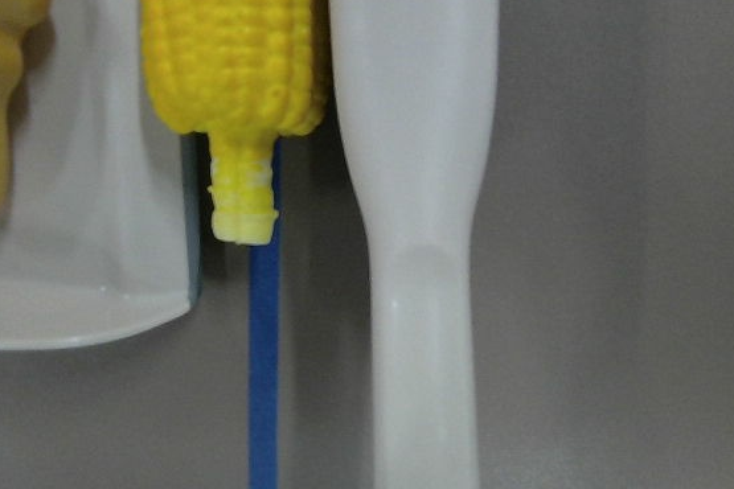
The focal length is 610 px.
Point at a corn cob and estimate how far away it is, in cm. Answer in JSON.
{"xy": [233, 29], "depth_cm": 15.1}
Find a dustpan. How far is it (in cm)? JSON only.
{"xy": [86, 263], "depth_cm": 19.9}
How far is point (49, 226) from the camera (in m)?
0.197
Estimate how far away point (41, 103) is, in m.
0.190
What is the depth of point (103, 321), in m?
0.195
